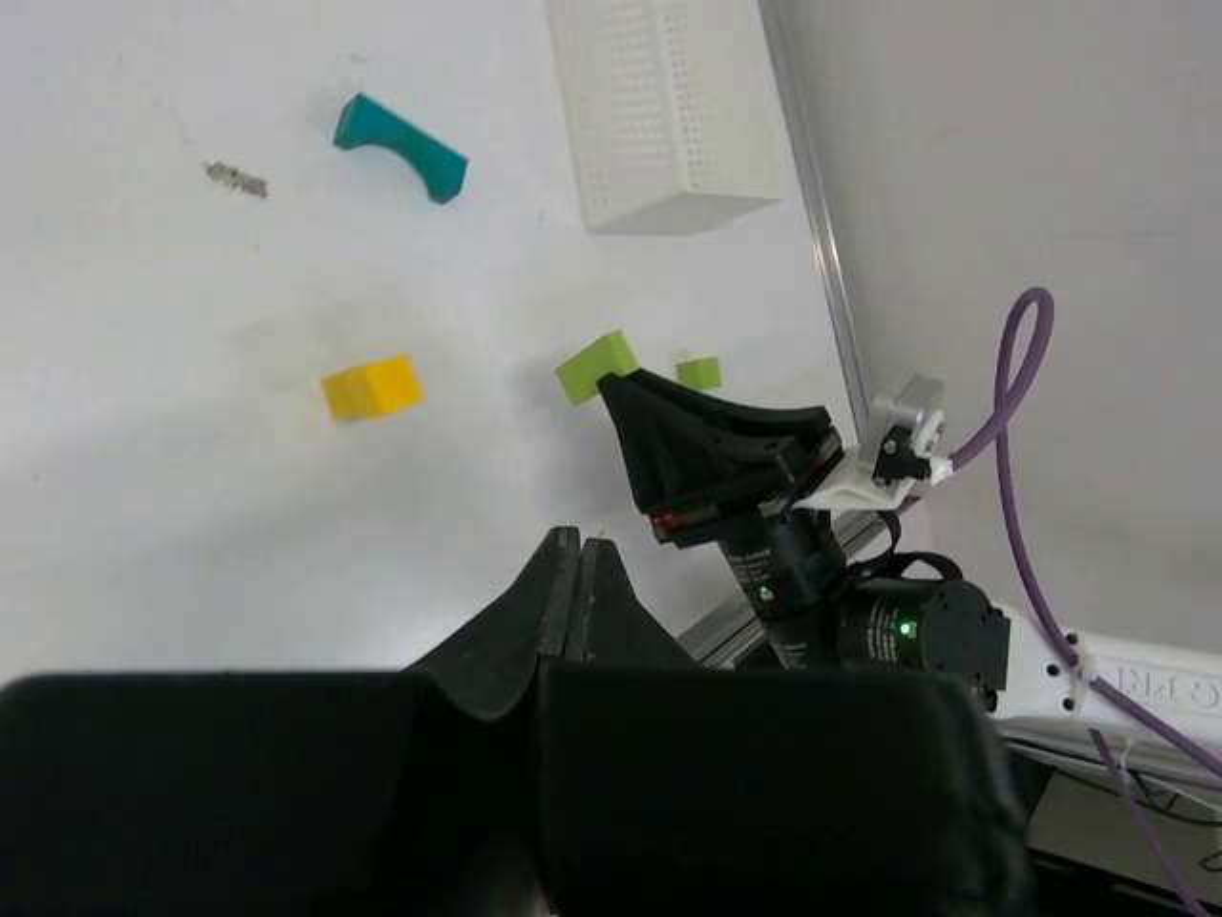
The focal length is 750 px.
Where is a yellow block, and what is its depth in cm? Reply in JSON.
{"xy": [375, 390], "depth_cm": 36.9}
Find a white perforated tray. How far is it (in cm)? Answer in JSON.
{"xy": [669, 86], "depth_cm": 48.5}
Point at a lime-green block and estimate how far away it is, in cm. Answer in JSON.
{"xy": [608, 354], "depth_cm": 41.8}
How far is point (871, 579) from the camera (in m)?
0.386
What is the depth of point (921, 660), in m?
0.331
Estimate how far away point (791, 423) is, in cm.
39.0
